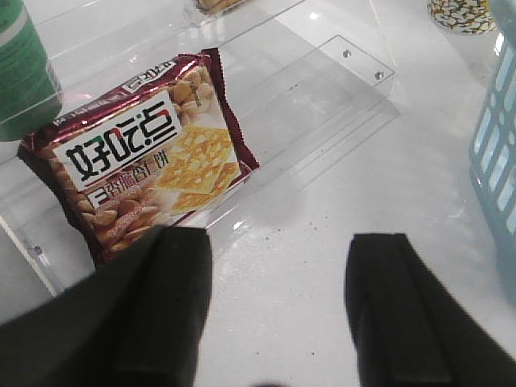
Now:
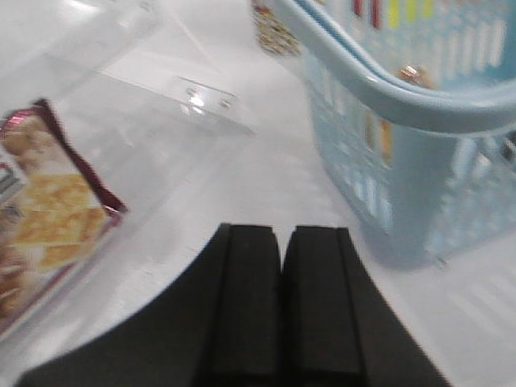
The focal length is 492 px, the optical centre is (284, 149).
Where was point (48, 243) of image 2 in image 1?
[184, 190]
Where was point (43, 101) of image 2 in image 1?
[213, 51]
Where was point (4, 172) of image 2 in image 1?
[164, 119]
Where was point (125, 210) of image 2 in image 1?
[256, 167]
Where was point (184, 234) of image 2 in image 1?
[310, 209]
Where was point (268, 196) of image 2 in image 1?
[402, 191]
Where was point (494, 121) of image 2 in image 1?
out of view
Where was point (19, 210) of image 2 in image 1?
[168, 156]
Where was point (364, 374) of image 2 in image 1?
on the gripper
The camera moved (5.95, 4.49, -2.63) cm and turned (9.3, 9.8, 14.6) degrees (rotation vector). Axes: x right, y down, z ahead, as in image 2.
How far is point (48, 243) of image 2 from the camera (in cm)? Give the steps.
Same point in image 1: (184, 190)
Lens distortion: small
Corrected for the turn = (184, 190) rotated by (-9.3, -9.8, -14.6) degrees = (114, 313)
Disparity in y = 313 - 243 = 70 px
Pixels from centre = 313 - 149 = 164 px
Depth = (focal length * move down - pixels from centre * move ahead) / disparity = (492 * 4.49 - 164 * (-2.63)) / 70 = (2209.08 - (-431.32)) / 70 = 2640.4 / 70 = 37.7 cm
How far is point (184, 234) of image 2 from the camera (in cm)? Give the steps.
Same point in image 1: (310, 209)
Lens distortion: small
Corrected for the turn = (310, 209) rotated by (-9.3, -9.8, -14.6) degrees = (251, 294)
Disparity in x = 251 - 184 = 67 px
Pixels from centre = 251 - 284 = -33 px
Depth = (focal length * move right - pixels from centre * move ahead) / disparity = (492 * 5.95 - (-33) * (-2.63)) / 67 = (2927.4 - 86.79) / 67 = 2840.61 / 67 = 42.4 cm
